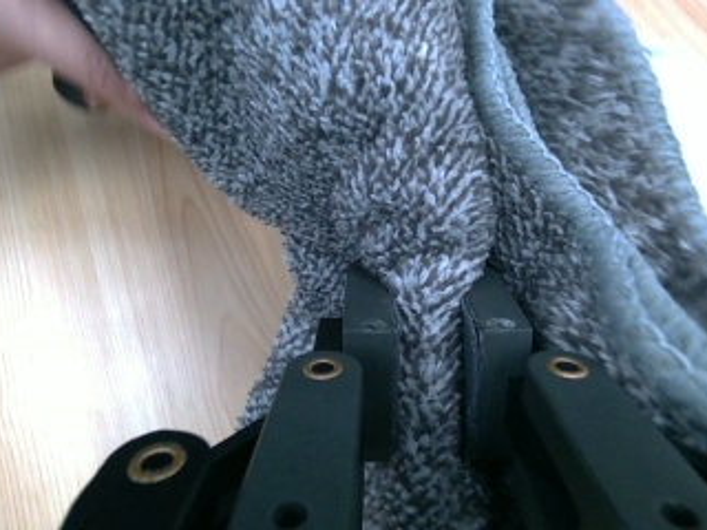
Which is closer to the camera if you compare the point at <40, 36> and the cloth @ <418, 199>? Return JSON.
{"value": "cloth @ <418, 199>"}
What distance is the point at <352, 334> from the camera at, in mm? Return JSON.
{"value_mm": 75}
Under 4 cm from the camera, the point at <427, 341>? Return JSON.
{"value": false}
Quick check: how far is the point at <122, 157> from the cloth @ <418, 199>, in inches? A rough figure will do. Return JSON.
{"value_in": 8}
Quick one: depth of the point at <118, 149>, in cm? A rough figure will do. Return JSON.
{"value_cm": 23}
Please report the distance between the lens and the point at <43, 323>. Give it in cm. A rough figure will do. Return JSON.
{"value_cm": 21}
